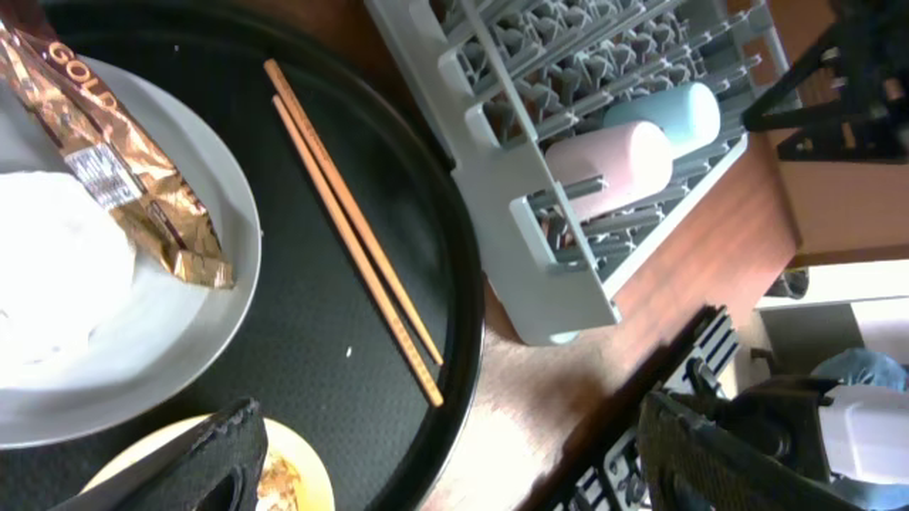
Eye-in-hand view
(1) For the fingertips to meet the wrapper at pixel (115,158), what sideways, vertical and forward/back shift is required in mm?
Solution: left 172 / up 15 / forward 160
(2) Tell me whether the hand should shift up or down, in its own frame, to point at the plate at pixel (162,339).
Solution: down
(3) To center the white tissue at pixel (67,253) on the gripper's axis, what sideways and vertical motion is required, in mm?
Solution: left 181 / down 20
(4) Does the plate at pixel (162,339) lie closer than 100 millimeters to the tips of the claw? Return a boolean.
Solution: False
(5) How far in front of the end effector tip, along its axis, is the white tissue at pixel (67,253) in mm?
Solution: 121
